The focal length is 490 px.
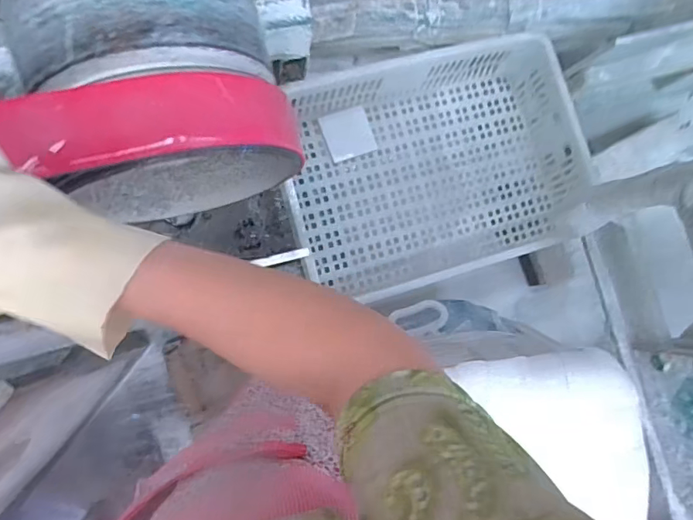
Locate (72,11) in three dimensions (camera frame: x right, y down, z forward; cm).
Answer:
(-24.1, -21.9, 42.9)

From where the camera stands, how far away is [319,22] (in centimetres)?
78.1

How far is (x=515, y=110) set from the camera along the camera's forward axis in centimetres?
108.2

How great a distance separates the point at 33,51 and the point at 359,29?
0.65 meters

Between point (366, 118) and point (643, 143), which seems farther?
point (643, 143)

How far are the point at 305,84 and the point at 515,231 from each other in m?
0.54

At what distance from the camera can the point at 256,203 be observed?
1.19 meters

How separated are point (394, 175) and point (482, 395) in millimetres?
586

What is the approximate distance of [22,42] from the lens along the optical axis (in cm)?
45.8

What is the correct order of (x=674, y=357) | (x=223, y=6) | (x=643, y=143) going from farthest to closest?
(x=643, y=143) > (x=674, y=357) > (x=223, y=6)

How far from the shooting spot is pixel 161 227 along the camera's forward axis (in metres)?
1.17

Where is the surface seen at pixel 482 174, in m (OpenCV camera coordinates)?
(0.293, -0.185, 1.062)

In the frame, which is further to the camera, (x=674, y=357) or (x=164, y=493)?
(x=674, y=357)

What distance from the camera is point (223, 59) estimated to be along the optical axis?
1.554 feet

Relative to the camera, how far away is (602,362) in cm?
58.8

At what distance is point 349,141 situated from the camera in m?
1.03

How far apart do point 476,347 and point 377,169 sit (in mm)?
508

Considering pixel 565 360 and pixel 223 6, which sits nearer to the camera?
pixel 223 6

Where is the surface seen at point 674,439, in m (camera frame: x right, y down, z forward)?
(0.488, 0.266, 0.731)

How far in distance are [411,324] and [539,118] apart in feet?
1.82

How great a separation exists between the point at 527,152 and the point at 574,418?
0.67 m

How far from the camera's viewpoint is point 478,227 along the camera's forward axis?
3.457 feet

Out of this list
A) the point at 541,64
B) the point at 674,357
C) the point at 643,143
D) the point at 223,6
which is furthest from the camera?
the point at 643,143
